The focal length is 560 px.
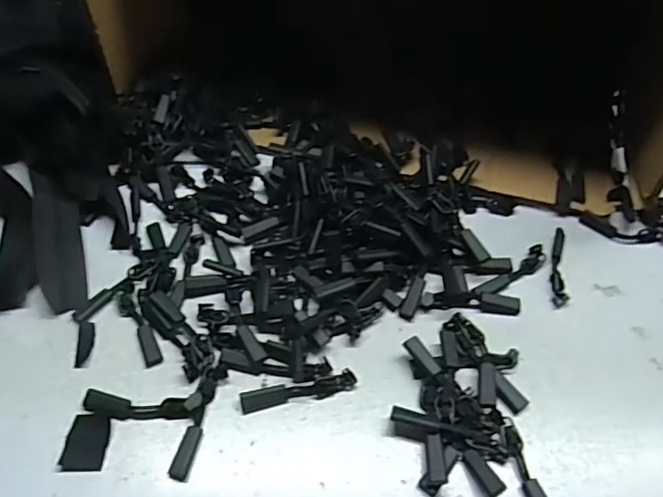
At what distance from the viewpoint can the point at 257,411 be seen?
0.28 m

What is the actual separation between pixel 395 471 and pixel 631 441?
11.7 centimetres

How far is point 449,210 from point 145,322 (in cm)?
19.0

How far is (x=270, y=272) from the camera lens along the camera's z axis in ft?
1.08

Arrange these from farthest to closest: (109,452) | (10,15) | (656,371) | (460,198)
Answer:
(10,15) > (460,198) > (656,371) > (109,452)

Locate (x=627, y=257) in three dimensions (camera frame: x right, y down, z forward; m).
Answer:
(0.183, 0.006, 0.347)

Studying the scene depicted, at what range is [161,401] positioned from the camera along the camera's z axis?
278mm

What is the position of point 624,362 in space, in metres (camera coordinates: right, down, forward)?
(0.159, 0.062, 0.303)

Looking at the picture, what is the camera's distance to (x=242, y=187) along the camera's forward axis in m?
0.37

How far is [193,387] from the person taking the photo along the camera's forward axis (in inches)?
11.18

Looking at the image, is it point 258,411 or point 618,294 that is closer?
point 258,411

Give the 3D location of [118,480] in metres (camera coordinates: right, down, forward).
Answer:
(-0.098, 0.107, 0.258)

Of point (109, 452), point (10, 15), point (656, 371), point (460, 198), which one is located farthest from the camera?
point (10, 15)

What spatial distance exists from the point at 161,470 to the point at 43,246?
151 mm

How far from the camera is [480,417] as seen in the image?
0.898ft

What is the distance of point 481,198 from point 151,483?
259 millimetres

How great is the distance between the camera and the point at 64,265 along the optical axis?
0.32 metres

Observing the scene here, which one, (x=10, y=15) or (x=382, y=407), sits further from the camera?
(x=10, y=15)

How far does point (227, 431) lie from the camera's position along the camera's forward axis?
273 mm

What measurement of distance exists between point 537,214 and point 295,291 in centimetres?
17.0

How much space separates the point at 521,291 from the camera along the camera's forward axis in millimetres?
330

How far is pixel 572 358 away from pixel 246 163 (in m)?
0.24
